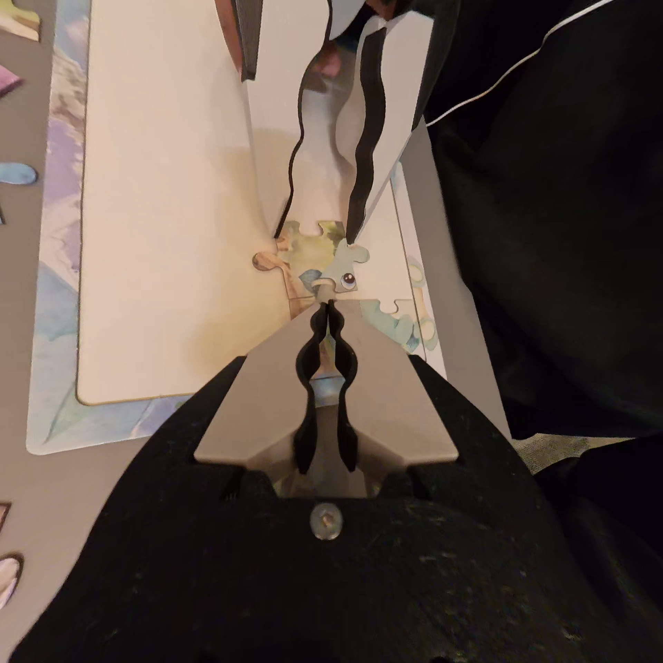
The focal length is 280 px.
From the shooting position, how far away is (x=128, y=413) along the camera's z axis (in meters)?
0.12

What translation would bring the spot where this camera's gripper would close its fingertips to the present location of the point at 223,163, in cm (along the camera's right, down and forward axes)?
(-6.3, -8.4, 1.0)

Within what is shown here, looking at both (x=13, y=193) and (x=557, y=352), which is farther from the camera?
(x=557, y=352)

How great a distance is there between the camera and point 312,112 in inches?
7.96

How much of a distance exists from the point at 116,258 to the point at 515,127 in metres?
0.28

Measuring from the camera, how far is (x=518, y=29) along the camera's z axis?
0.22 metres

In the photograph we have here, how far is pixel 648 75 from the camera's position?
161mm

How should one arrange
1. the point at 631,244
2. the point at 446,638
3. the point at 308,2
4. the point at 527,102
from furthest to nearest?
the point at 527,102 → the point at 631,244 → the point at 308,2 → the point at 446,638

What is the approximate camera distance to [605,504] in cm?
20.8

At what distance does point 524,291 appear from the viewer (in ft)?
0.67

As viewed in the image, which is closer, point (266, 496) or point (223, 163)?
point (266, 496)

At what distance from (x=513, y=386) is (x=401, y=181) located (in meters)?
0.21

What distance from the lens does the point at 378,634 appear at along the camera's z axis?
3.9 centimetres

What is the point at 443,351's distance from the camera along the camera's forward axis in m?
0.20

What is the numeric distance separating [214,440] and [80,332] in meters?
0.09

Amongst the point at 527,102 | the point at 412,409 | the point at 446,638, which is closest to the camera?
the point at 446,638

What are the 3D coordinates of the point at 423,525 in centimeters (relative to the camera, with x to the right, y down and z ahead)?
(1.6, 3.5, 5.0)

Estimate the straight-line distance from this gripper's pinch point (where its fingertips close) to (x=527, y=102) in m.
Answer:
0.21

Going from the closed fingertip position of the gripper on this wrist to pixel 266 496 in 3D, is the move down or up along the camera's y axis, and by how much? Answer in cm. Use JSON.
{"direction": "down", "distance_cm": 4.8}

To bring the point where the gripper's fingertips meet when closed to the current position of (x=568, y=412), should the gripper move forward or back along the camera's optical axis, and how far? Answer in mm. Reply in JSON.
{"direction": "forward", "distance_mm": 96}

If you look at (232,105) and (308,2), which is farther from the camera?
(232,105)

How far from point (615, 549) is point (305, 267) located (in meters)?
0.27

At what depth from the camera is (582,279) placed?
18.6cm

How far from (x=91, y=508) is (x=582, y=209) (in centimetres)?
31.3

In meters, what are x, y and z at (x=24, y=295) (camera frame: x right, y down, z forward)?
(-0.123, -0.014, 0.112)

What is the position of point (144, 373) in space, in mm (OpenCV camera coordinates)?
(-82, 19, 123)

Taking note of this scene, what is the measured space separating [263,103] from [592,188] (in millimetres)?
214
